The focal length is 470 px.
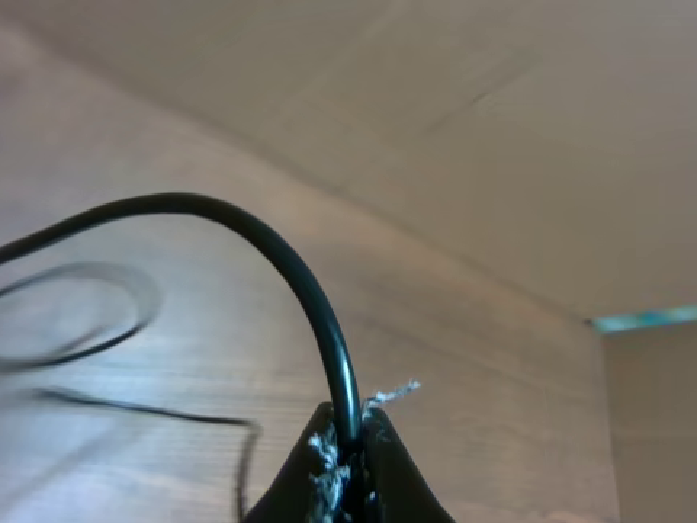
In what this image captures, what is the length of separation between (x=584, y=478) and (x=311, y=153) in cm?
76.4

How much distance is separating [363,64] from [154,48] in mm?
208

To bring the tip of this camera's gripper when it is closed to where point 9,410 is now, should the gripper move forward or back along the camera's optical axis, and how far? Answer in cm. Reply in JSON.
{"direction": "forward", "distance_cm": 28.2}

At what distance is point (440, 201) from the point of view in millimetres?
651

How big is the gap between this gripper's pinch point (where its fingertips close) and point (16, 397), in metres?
0.40

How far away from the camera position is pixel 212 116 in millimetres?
548

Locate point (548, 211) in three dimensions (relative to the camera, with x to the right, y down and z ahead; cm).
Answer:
(27.6, -6.9, 64.3)

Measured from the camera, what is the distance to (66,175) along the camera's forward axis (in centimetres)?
44.9

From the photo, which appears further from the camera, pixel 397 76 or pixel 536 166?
pixel 536 166

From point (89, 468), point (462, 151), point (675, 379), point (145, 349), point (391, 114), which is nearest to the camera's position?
point (89, 468)

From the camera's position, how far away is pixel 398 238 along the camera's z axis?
0.71m

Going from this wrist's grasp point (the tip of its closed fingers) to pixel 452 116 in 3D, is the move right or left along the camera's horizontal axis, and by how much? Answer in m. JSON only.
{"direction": "right", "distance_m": 0.111}

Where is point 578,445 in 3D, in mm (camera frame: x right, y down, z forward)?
(431, 343, 866)

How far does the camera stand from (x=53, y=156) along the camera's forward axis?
44.6cm

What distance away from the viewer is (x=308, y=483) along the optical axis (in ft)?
0.21

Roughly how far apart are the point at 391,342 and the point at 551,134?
1.075 feet

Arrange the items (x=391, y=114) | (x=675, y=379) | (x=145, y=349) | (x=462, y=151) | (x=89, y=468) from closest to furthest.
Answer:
1. (x=89, y=468)
2. (x=145, y=349)
3. (x=391, y=114)
4. (x=462, y=151)
5. (x=675, y=379)

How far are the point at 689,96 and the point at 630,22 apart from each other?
0.379 ft

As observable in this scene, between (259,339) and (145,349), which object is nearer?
(145,349)

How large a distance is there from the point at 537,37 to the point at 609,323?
815 mm

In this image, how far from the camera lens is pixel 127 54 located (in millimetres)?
477

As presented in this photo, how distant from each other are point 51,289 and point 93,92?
210mm

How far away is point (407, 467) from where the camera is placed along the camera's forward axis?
6.8 cm

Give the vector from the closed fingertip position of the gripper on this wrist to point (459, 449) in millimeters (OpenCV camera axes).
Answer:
(159, 237, 578)

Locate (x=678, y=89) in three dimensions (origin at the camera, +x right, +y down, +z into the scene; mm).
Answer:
(314, -163, 436)

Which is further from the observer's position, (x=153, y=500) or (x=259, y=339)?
(x=259, y=339)

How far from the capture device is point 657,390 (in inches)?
35.90
